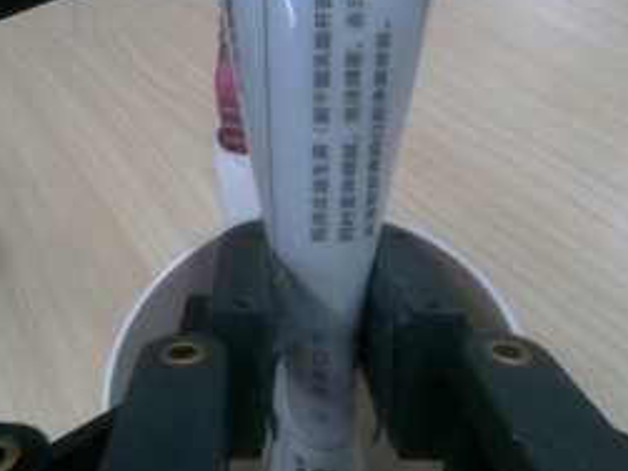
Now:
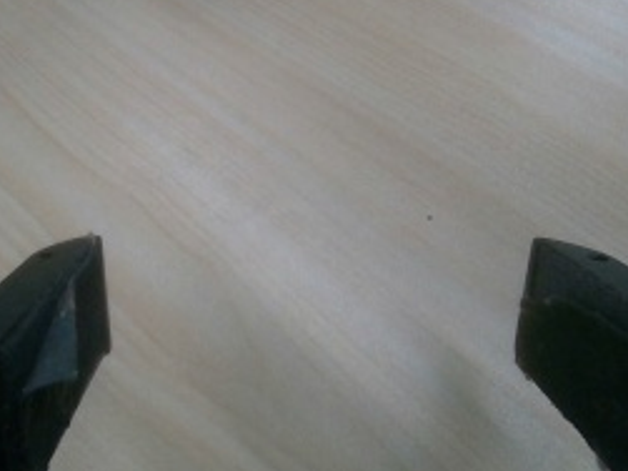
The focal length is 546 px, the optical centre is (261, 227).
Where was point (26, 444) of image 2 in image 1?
on the gripper
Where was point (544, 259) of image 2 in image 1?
on the gripper
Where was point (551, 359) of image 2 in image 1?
on the gripper
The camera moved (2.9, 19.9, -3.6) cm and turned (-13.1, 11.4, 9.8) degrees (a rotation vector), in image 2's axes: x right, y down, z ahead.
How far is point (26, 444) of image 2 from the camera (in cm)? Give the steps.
Match in image 1: it moves with the camera, so can't triangulate
Depth: about 6.7 cm
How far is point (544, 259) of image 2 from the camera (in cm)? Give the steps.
Match in image 1: it moves with the camera, so can't triangulate
Depth: about 8.8 cm
